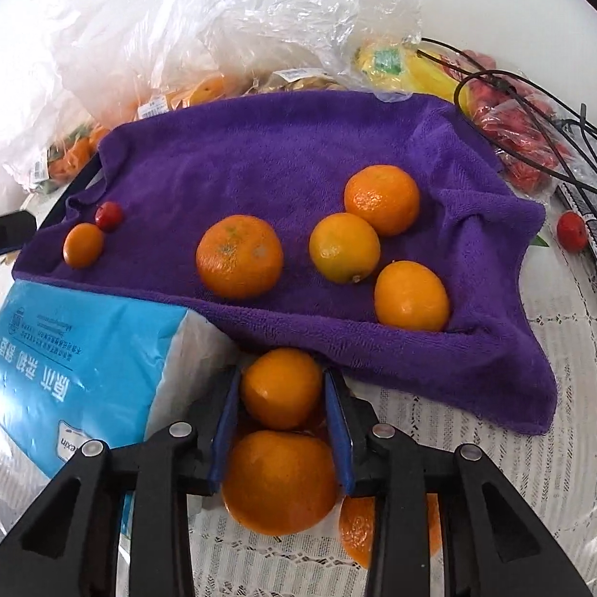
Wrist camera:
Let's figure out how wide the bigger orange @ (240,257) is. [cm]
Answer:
4.2 cm.
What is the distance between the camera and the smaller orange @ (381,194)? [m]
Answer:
0.136 m.
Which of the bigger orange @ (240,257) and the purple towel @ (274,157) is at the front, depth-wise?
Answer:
The bigger orange.
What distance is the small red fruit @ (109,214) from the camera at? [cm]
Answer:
20.0 cm.
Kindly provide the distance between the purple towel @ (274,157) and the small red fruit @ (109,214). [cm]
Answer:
13.9 cm.
